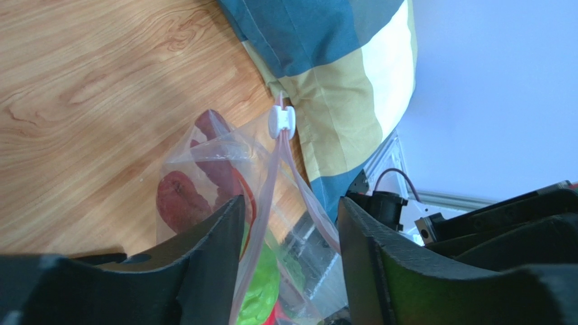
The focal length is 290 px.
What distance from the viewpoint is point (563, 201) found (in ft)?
0.40

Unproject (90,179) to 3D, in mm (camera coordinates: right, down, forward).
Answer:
(-214, 15, 307)

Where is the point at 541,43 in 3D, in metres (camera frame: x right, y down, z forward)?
(0.459, -0.225, 0.536)

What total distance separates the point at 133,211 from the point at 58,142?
105 mm

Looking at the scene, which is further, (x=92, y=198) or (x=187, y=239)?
(x=92, y=198)

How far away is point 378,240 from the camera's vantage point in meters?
0.09

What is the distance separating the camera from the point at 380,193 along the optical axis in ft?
1.92

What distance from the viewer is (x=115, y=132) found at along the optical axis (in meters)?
0.32

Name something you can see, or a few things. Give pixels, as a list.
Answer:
- white slider (282, 120)

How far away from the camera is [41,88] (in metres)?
0.27

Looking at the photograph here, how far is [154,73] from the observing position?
344 mm

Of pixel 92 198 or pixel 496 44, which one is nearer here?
pixel 92 198

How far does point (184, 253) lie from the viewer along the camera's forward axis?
7.4cm

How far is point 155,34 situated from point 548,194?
1.263ft

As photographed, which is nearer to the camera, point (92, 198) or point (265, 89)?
point (92, 198)

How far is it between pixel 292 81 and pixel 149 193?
252mm

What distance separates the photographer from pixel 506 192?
30.14 inches

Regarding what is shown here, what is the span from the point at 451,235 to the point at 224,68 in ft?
1.16
